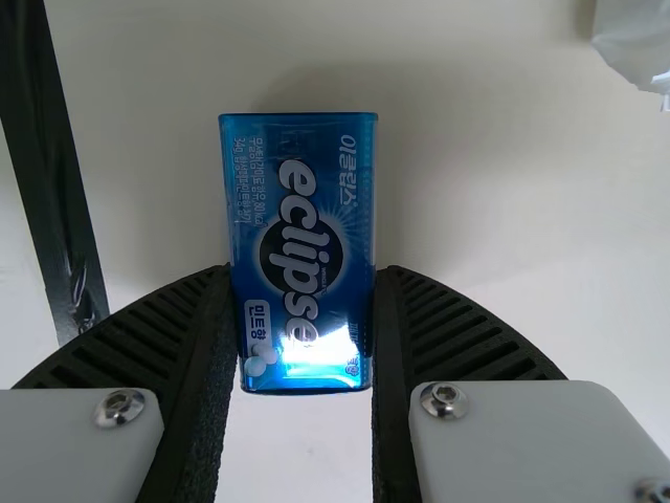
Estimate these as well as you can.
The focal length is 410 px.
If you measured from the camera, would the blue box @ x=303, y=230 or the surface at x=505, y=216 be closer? When the blue box @ x=303, y=230 and the surface at x=505, y=216 are compared by distance to the camera, the closer is the blue box @ x=303, y=230.
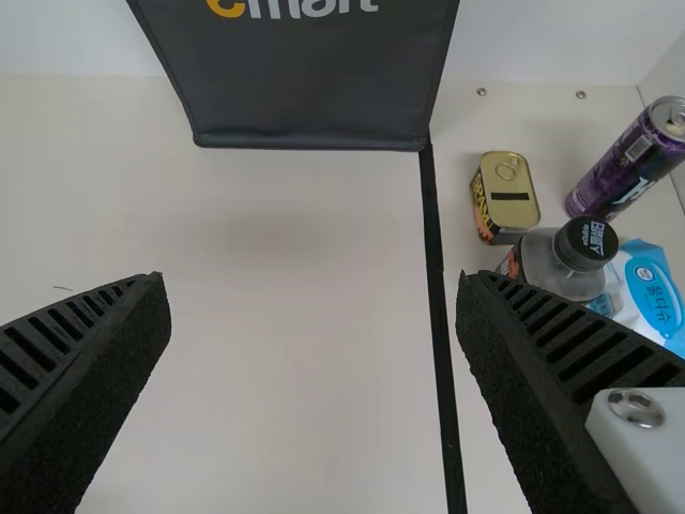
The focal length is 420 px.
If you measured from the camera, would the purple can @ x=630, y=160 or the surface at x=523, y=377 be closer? When the purple can @ x=630, y=160 and the surface at x=523, y=377 are compared by distance to the camera, the closer is the surface at x=523, y=377.
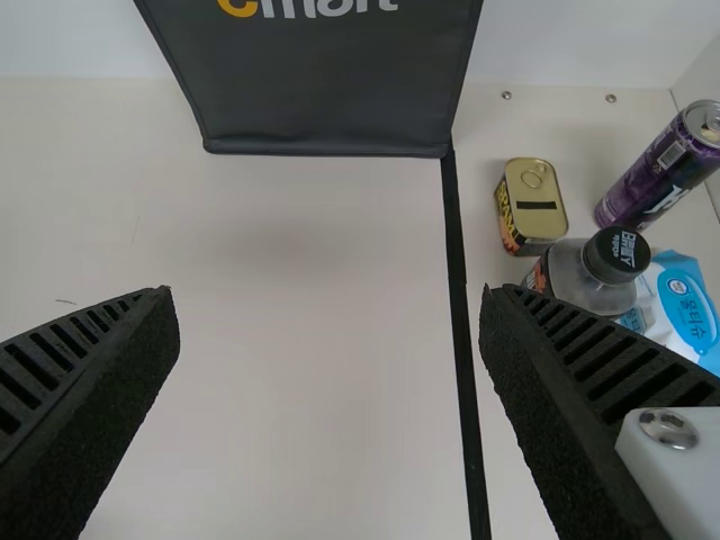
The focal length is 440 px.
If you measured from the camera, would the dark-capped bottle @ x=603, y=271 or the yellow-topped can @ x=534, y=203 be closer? When the dark-capped bottle @ x=603, y=271 and the yellow-topped can @ x=534, y=203 are compared by distance to the camera, the closer is the dark-capped bottle.
